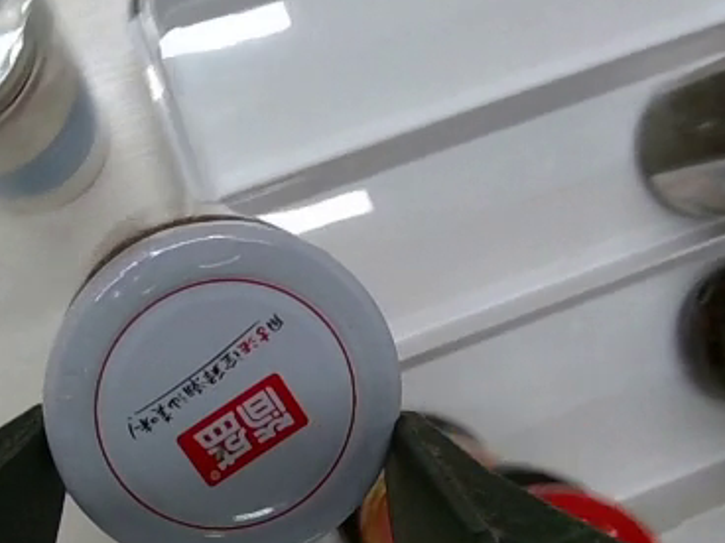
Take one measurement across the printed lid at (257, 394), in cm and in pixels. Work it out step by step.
True size: about 5.9 cm
Edge pixels: (44, 394), (398, 394)
Size in pixels = 398 - 44 = 354 px
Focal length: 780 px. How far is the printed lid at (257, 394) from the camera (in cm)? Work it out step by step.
Depth = focal length * true size / size in pixels = 780 * 5.9 / 354 = 13.0 cm
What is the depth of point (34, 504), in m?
0.127
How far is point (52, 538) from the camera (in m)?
0.137
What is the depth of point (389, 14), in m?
0.309
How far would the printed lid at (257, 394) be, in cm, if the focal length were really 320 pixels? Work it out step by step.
Depth = focal length * true size / size in pixels = 320 * 5.9 / 354 = 5.3 cm
